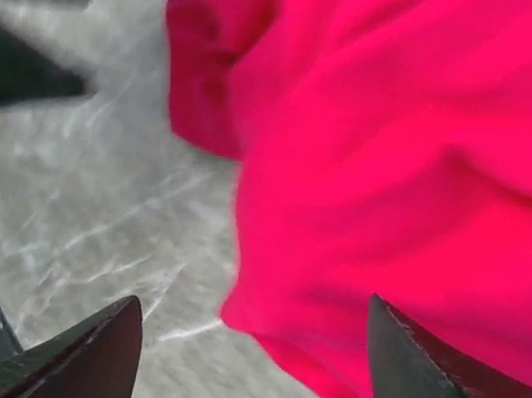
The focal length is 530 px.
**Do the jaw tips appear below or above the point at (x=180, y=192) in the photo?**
below

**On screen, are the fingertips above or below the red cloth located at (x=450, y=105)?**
below

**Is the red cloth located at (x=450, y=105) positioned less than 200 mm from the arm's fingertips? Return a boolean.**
true

